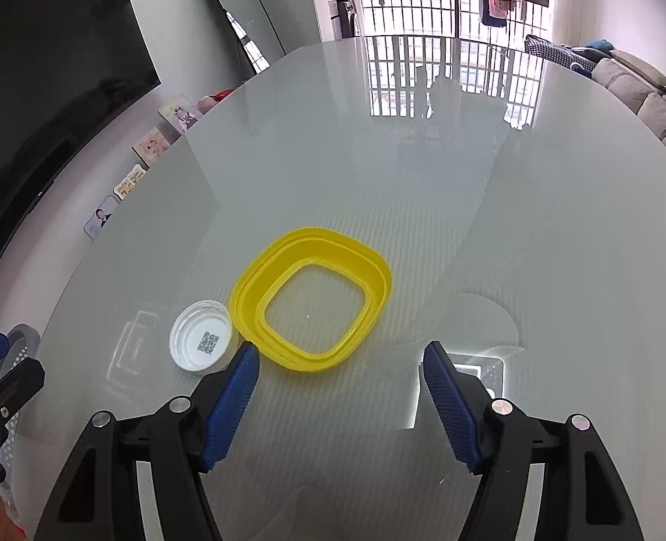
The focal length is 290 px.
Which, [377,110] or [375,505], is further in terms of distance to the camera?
[377,110]

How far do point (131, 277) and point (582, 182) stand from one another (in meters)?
0.391

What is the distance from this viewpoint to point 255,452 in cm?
11.0

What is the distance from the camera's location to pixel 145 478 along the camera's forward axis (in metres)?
0.102

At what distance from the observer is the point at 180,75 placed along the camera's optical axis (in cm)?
110.1

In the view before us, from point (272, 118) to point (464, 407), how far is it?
13.36 inches

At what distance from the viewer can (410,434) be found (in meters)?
0.106

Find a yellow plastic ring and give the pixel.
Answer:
(311,307)

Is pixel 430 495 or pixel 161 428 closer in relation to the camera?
pixel 161 428

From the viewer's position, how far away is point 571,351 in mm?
110

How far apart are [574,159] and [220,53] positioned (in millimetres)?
1920

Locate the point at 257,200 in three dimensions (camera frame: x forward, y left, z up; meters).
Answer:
(0.213, 0.057, 0.053)

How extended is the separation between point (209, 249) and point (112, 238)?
142mm

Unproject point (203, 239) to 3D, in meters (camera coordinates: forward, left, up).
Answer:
(0.197, 0.094, 0.023)

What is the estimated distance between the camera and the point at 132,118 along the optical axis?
911mm

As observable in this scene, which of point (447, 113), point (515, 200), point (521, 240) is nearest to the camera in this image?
point (521, 240)

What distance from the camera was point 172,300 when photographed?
16.9 centimetres

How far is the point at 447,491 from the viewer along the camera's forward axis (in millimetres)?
88

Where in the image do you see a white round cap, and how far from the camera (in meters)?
[201,336], 0.143 meters
